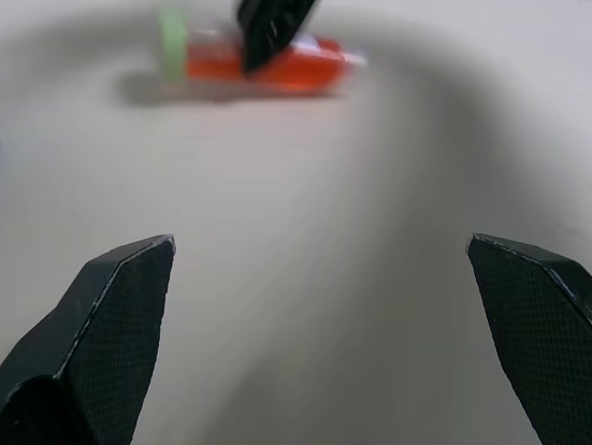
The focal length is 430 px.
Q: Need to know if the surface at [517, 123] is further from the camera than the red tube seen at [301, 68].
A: Yes.
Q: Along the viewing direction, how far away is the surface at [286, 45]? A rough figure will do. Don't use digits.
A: Two hundred fourteen millimetres.
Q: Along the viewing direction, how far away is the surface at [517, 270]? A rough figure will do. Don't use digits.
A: Eighty-three millimetres.
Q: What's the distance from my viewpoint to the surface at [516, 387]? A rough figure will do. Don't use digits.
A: Eighty-three millimetres.
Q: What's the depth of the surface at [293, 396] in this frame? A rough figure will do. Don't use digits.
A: One hundred thirty-three millimetres.
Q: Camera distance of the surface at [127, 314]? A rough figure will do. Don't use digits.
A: Seventy-three millimetres.
